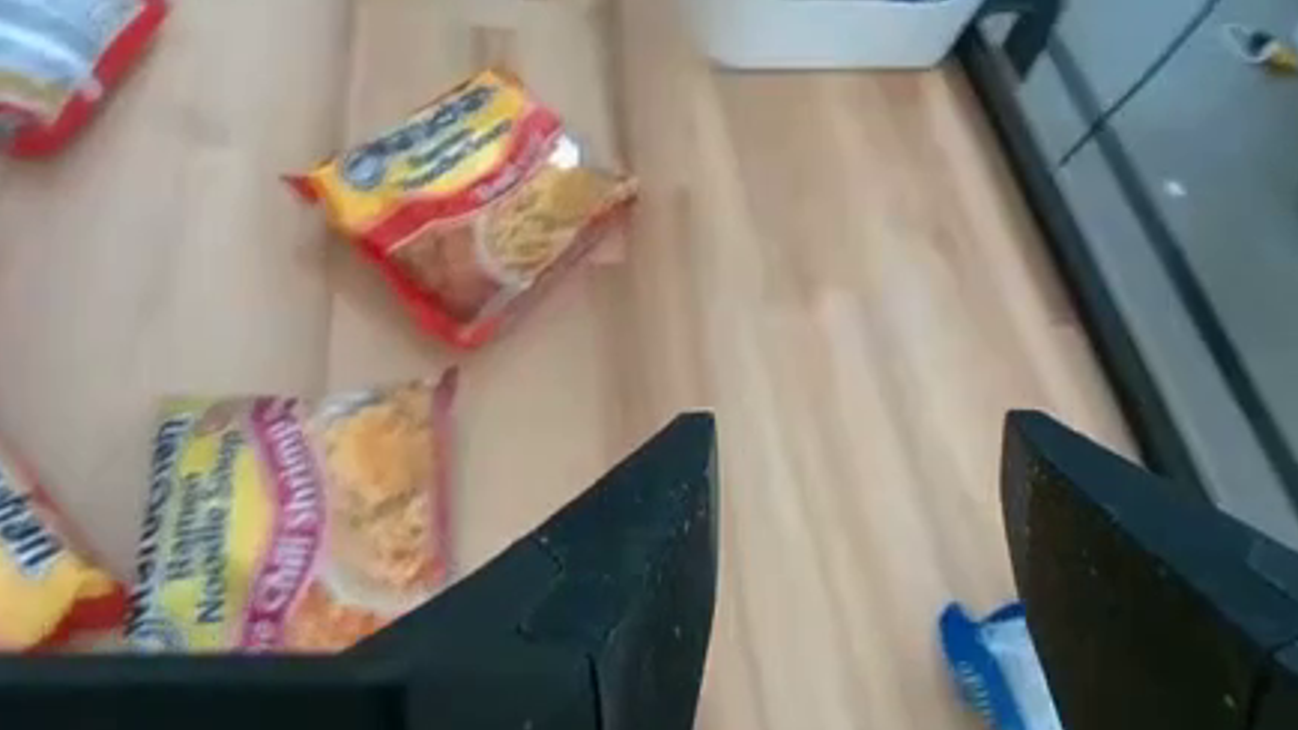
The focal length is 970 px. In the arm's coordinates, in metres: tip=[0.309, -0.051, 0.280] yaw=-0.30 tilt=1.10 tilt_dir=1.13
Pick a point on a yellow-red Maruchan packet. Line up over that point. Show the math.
Yellow-red Maruchan packet: at (291, 557)
Spot straight below the gripper: below the image
Offset right in the image ≈ -0.115 m
Offset up in the image ≈ 0.084 m
Image right, in the arm's axes = (cos(yaw), sin(yaw)) = (cos(-0.30), sin(-0.30)) = (0.955, -0.296)
Image up, in the arm's axes = (-sin(yaw), cos(yaw)) = (0.296, 0.955)
Move = offset right × image right + offset up × image up = -0.115 × (0.955, -0.296) + 0.084 × (0.296, 0.955) = (-0.085, 0.114) m
Goal = tip + move = (0.309, -0.051) + (-0.085, 0.114) = (0.224, 0.063) m
Length of the move = √((-0.085)² + 0.114²) = 0.142 m
Already lined up (within 0.02 m)? 0.142 ≥ 0.02, so no
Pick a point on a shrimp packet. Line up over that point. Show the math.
Shrimp packet: at (471, 198)
Spot straight below the gripper: below the image
Offset right in the image ≈ -0.093 m
Offset up in the image ≈ 0.262 m
Image right, in the arm's axes = (cos(yaw), sin(yaw)) = (cos(-0.30), sin(-0.30)) = (0.955, -0.296)
Image up, in the arm's axes = (-sin(yaw), cos(yaw)) = (0.296, 0.955)
Move = offset right × image right + offset up × image up = -0.093 × (0.955, -0.296) + 0.262 × (0.296, 0.955) = (-0.011, 0.278) m
Goal = tip + move = (0.309, -0.051) + (-0.011, 0.278) = (0.298, 0.227) m
Length of the move = √((-0.011)² + 0.278²) = 0.278 m
Already lined up (within 0.02 m)? 0.278 ≥ 0.02, so no
